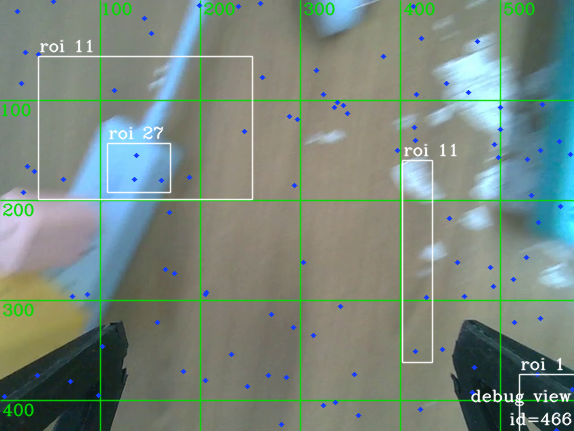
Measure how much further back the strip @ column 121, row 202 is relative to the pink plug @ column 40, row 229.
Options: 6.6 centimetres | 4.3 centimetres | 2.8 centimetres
2.8 centimetres
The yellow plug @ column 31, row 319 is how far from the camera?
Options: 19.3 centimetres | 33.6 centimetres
19.3 centimetres
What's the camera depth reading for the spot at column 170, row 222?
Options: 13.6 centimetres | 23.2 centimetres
23.2 centimetres
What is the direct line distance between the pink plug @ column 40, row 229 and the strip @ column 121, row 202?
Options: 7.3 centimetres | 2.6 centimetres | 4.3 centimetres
4.3 centimetres
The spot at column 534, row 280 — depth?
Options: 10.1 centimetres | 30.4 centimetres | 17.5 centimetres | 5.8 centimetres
17.5 centimetres
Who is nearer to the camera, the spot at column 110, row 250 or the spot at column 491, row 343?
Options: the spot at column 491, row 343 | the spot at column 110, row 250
the spot at column 491, row 343
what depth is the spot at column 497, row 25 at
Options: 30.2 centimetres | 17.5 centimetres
17.5 centimetres
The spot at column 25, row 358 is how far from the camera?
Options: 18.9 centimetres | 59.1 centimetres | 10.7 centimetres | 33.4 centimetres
18.9 centimetres
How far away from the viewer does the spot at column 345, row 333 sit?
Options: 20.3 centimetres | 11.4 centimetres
20.3 centimetres
